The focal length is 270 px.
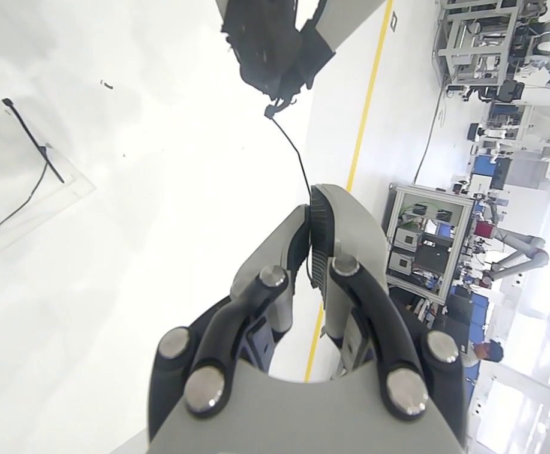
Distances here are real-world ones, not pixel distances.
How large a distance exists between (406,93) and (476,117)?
3.831m

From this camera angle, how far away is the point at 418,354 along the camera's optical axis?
0.070m

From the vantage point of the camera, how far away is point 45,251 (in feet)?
1.061

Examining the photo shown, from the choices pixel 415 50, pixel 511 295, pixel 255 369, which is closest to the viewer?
pixel 255 369

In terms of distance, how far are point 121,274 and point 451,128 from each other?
542.0cm

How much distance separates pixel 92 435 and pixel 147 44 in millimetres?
520

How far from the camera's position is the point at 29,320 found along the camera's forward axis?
0.335m

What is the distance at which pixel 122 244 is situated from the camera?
37.8 centimetres

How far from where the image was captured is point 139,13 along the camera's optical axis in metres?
0.302

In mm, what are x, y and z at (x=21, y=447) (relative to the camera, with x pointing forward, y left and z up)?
(371, 283, -247)

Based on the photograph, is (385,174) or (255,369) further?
(385,174)

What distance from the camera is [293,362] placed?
7.934 ft

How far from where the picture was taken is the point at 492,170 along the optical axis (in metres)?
5.045

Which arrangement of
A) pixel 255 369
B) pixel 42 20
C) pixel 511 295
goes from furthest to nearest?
pixel 511 295, pixel 42 20, pixel 255 369

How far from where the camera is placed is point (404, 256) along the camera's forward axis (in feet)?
10.145

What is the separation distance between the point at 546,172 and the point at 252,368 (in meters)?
7.011

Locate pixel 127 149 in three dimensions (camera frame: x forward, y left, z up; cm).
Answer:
(34.2, 17.5, 9.7)

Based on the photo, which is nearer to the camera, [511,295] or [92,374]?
[92,374]

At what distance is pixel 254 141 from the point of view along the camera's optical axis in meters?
0.481

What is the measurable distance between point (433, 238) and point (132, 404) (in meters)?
3.307

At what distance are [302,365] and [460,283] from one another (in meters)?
2.117

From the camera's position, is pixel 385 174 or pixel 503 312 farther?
pixel 503 312

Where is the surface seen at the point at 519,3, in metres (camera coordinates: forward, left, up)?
(2.387, -2.707, 2.469)
